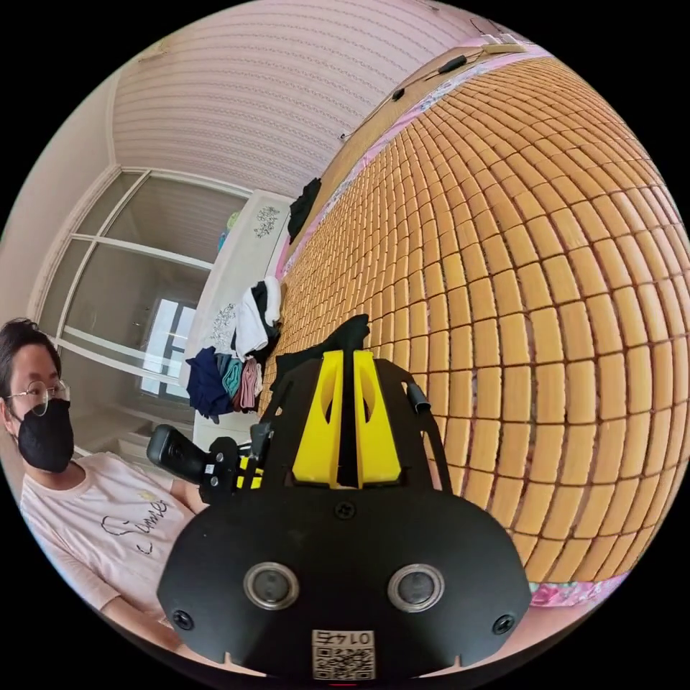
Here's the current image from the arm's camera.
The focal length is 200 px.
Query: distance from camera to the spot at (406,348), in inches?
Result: approximately 8.1 inches
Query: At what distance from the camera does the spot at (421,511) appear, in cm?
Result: approximately 4.2 centimetres
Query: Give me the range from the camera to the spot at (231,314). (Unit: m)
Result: approximately 1.259 metres
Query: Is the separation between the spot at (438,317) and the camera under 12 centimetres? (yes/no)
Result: no
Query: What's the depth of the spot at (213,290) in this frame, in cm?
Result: approximately 121.0 centimetres
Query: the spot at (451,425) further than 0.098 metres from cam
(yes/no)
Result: yes
